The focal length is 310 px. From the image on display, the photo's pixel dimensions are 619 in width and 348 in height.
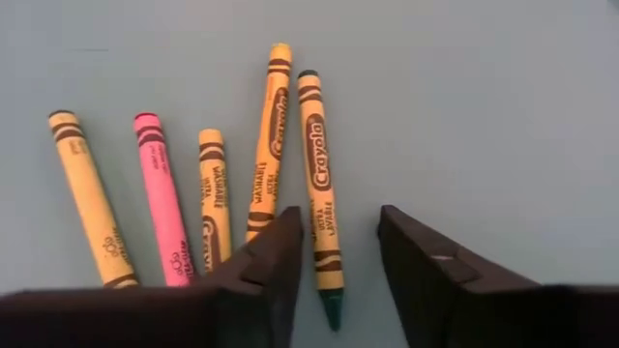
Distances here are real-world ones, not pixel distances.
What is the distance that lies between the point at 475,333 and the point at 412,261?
0.024 m

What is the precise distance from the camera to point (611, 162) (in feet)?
0.355

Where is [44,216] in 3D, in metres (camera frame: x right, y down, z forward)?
(-0.085, 0.014, 0.099)

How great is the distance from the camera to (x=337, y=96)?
0.114 m

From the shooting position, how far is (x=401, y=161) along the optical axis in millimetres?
107

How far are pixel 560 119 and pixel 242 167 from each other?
0.116m

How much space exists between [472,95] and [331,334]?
9.6 cm

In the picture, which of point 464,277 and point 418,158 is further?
point 418,158

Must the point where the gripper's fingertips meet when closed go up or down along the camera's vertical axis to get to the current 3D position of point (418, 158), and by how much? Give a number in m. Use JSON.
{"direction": "up", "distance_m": 0.024}

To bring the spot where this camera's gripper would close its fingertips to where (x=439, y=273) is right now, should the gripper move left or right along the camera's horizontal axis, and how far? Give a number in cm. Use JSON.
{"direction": "right", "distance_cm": 1.7}

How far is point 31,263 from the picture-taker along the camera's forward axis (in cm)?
9.5

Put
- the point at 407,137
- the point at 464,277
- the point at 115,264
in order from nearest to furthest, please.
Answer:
the point at 464,277, the point at 115,264, the point at 407,137

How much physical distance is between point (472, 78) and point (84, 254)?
146mm

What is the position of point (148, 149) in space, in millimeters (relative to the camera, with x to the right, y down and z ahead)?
(-50, -7, 99)

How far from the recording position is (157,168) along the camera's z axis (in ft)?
0.320

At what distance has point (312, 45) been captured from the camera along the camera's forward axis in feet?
0.393

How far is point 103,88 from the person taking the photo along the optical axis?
0.113 meters

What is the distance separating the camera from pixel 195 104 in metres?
0.111

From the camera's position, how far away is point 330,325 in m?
0.091

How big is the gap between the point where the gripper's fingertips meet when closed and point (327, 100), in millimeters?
45

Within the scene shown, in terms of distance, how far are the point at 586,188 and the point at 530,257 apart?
0.034 m

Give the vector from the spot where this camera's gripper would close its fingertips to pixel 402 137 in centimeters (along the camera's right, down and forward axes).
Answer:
(2.3, -3.1, 0.1)

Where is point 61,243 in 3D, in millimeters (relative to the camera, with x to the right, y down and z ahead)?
(-77, 22, 97)

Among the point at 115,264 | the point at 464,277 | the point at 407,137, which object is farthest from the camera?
the point at 407,137

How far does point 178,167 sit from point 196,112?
0.021 meters

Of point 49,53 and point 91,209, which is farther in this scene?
point 49,53
